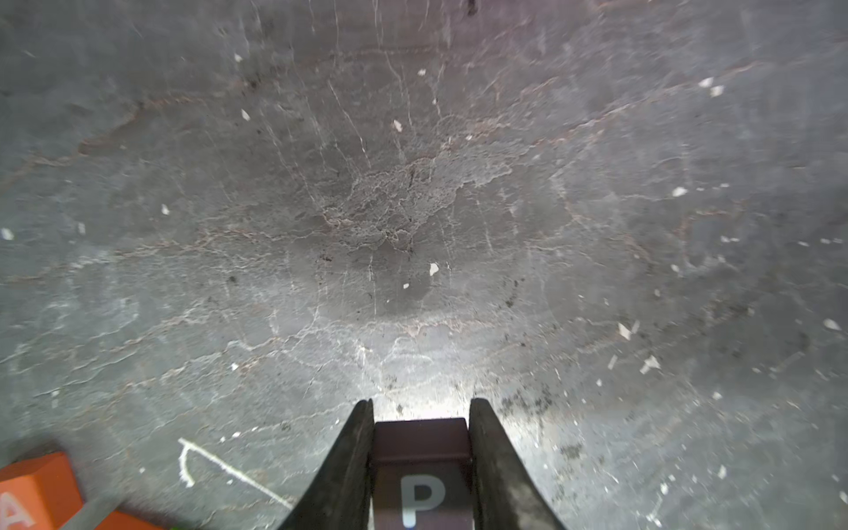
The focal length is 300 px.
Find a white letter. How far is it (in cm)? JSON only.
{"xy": [410, 481], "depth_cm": 7.8}
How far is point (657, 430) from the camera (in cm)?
17.0
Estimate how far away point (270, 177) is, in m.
0.14
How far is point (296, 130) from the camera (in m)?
0.14
